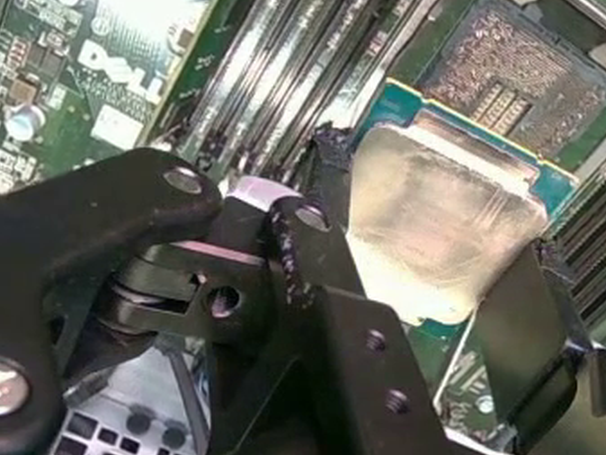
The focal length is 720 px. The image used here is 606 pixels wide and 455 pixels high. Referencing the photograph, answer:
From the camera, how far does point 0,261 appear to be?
7.7 cm

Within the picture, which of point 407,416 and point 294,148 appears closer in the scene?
point 407,416

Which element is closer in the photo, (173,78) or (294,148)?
(173,78)

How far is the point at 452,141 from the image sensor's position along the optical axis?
0.137 metres

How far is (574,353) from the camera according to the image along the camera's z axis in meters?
0.120

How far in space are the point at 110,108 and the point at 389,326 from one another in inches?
6.35

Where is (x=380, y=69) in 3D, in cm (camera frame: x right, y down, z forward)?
(2.3, -4.6, 20.9)

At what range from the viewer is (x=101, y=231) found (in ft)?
0.293

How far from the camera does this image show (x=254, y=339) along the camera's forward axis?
110 millimetres

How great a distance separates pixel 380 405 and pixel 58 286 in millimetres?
37

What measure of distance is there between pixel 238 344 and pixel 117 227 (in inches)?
1.13

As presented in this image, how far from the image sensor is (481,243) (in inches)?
5.83

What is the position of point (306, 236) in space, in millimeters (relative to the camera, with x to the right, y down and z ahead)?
(1, 1, 109)

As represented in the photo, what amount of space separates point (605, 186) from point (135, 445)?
22.0 cm

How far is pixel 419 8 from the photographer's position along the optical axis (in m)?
0.199

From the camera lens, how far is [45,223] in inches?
3.38

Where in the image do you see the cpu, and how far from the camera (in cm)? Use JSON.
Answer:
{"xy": [443, 218], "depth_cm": 14.5}
